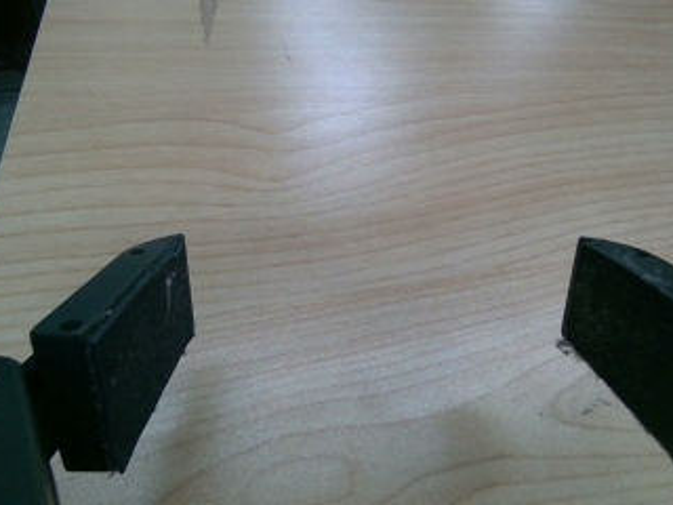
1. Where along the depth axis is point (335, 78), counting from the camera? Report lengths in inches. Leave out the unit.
7.7
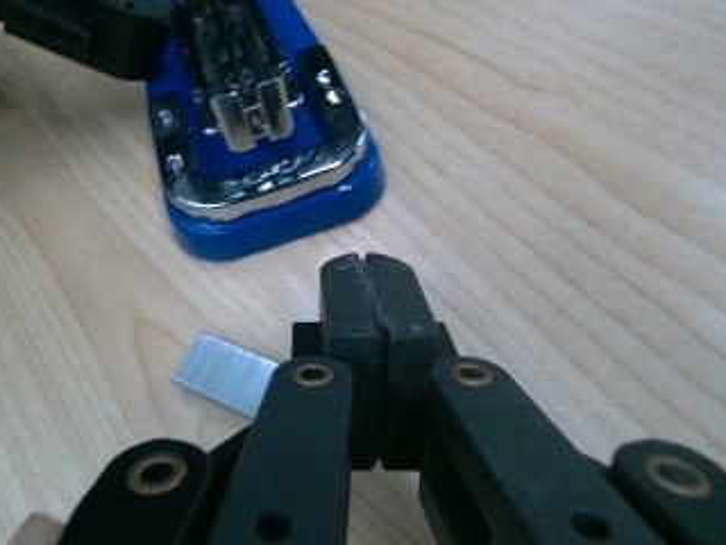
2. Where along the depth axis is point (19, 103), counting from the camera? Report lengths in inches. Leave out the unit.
6.3
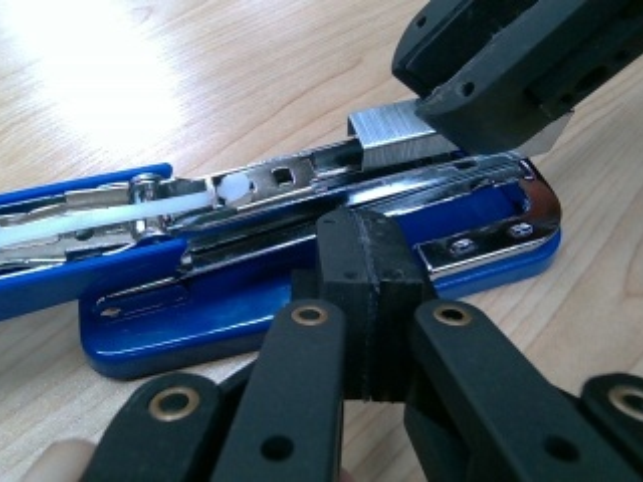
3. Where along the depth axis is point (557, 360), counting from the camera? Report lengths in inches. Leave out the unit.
4.5
